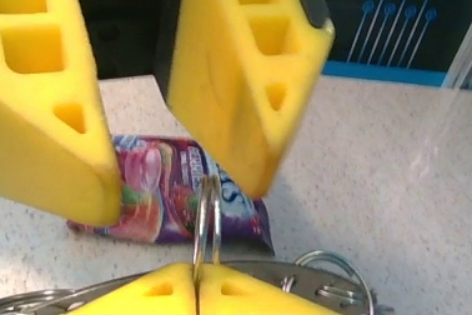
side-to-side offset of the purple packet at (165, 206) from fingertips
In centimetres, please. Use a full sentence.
Relative to the jaws, the side-to-side position of the purple packet at (165, 206) is 2.4 centimetres left.
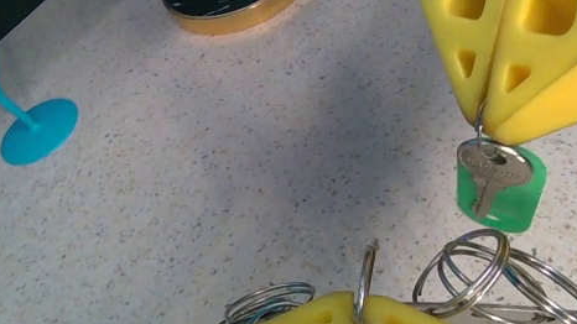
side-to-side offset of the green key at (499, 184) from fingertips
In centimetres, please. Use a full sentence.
Relative to the jaws, the side-to-side position of the green key at (499, 184) is 3.5 centimetres right.
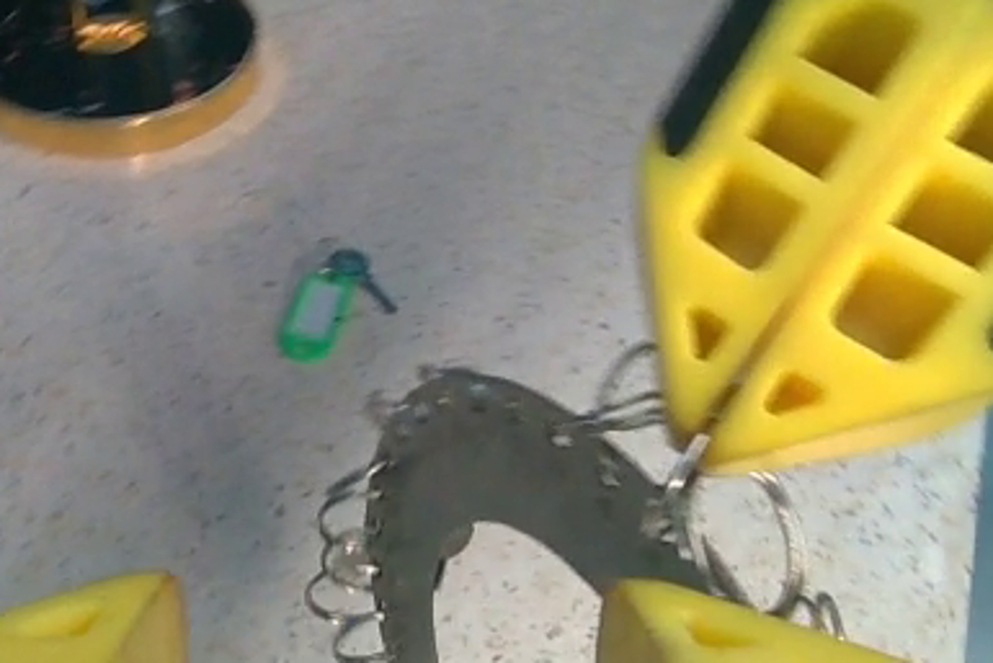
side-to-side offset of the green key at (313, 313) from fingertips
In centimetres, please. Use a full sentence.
Relative to the jaws, the side-to-side position of the green key at (313, 313) is 3.3 centimetres left.
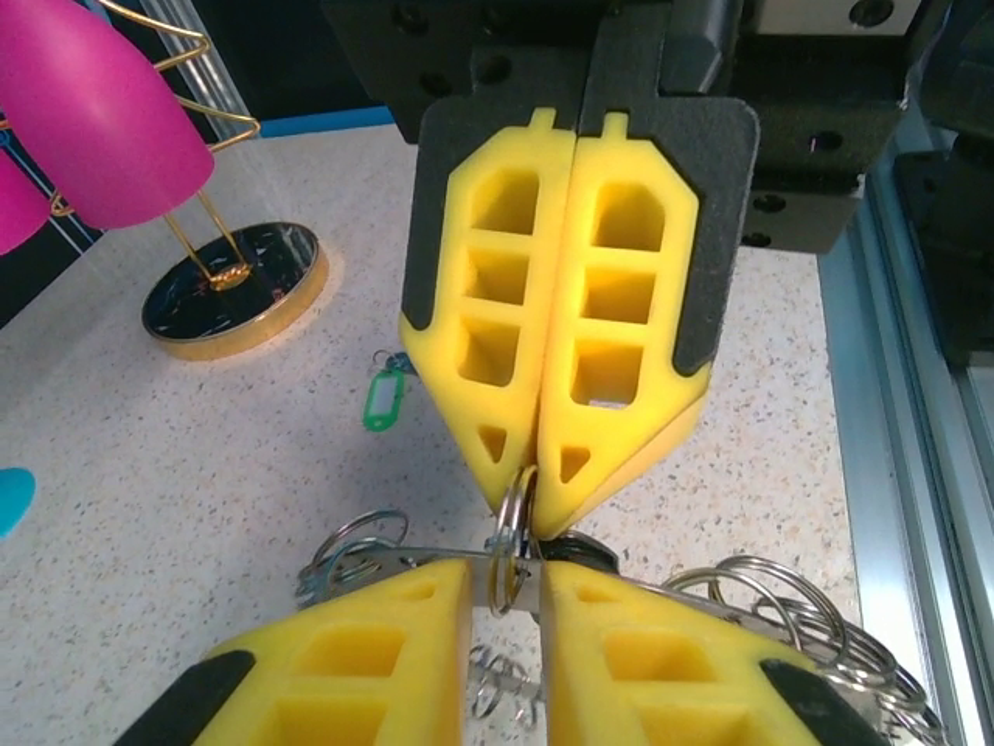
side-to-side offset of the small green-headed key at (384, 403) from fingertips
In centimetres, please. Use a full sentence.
Relative to the jaws, the side-to-side position of the small green-headed key at (384, 403) is 7.9 centimetres left.
